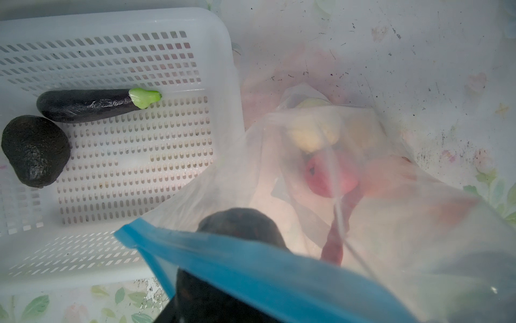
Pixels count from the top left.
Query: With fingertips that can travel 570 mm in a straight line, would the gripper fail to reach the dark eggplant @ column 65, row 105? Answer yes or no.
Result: No
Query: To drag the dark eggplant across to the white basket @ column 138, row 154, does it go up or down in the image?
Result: Down
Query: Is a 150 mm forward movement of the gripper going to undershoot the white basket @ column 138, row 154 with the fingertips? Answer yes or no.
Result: Yes
